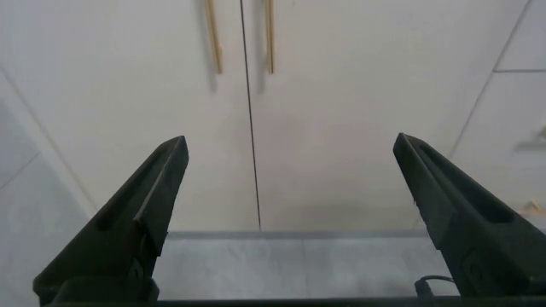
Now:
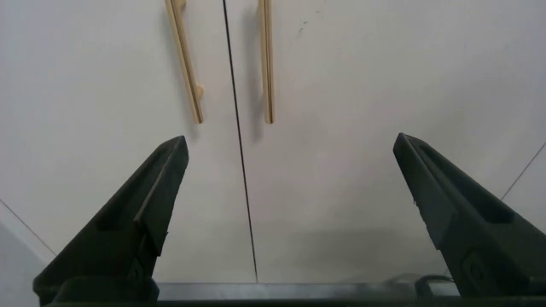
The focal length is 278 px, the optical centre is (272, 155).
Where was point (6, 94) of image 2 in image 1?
[86, 53]
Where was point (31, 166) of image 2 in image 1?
[92, 113]
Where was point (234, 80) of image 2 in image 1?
[246, 43]
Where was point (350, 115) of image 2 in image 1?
[328, 70]
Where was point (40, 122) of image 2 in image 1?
[105, 75]
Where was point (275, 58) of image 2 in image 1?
[274, 26]
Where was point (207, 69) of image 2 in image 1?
[228, 35]
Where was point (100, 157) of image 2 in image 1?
[145, 105]
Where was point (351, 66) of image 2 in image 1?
[327, 33]
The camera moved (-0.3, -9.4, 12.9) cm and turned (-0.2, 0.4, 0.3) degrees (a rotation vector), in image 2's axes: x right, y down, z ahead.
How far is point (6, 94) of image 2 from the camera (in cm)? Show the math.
In image 1: (86, 53)
Lens distortion: too large to triangulate
Depth by eye ≈ 30.6 cm
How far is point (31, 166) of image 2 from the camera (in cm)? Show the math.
In image 1: (92, 113)
Lens distortion: too large to triangulate
Depth by eye ≈ 37.8 cm
